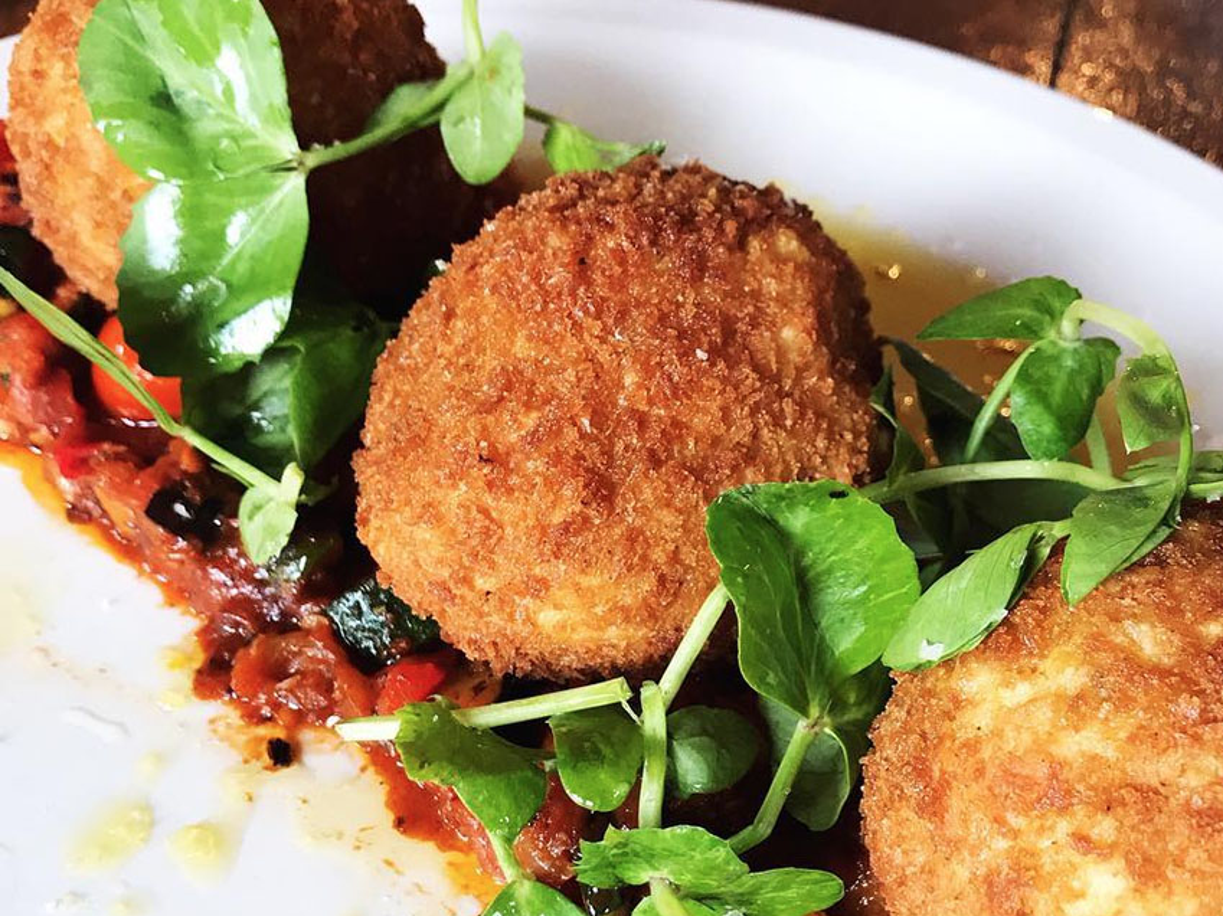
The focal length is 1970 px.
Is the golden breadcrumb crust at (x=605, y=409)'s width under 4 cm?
No
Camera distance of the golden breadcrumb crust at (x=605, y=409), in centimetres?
19.7 cm
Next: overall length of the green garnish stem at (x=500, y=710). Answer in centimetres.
2.9 cm
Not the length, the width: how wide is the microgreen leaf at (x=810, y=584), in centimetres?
2.2 cm
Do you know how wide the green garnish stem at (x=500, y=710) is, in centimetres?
0.2 cm
